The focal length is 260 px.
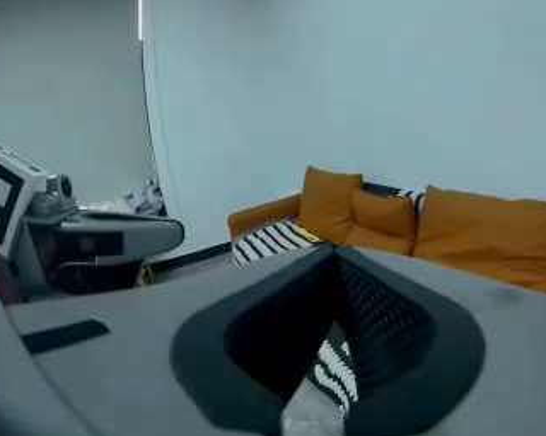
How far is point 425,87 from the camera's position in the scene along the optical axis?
0.779m

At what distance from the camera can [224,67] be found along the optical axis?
202.1 centimetres

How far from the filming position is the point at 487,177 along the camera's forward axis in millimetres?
697

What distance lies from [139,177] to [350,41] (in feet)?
6.719

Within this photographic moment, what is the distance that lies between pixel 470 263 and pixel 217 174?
198.2cm

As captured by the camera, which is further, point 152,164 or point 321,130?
point 152,164

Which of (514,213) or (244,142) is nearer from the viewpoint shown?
(514,213)

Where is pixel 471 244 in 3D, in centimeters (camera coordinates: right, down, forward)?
(59.0, 12.4, 67.0)

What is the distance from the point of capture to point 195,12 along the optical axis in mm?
1790

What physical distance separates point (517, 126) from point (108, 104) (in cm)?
271.5

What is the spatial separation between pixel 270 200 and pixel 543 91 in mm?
2231

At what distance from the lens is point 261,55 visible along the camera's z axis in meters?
2.060

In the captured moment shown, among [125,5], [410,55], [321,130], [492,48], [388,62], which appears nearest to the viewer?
[492,48]

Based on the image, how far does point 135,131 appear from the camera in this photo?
6.952 ft

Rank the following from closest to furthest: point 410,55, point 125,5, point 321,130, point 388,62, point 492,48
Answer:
point 492,48 < point 410,55 < point 388,62 < point 321,130 < point 125,5

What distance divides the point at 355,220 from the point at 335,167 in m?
0.390

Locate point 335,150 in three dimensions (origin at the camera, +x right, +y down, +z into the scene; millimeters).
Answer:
(357, -382, 1437)

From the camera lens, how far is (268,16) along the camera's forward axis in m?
1.753

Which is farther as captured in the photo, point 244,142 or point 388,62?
point 244,142

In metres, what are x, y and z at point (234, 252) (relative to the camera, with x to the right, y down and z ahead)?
(-0.231, 0.213, 1.655)

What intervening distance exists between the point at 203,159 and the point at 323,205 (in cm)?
120.9

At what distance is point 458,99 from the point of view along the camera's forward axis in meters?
0.681

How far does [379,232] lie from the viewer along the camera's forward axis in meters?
1.108
